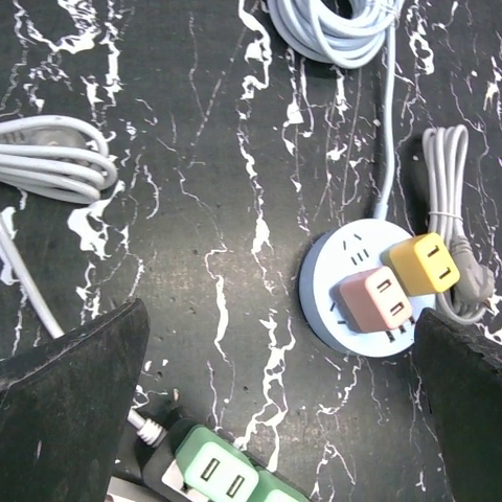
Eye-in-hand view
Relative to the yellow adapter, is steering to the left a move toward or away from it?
away from
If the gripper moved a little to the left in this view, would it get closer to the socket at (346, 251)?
no
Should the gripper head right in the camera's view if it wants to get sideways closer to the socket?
yes
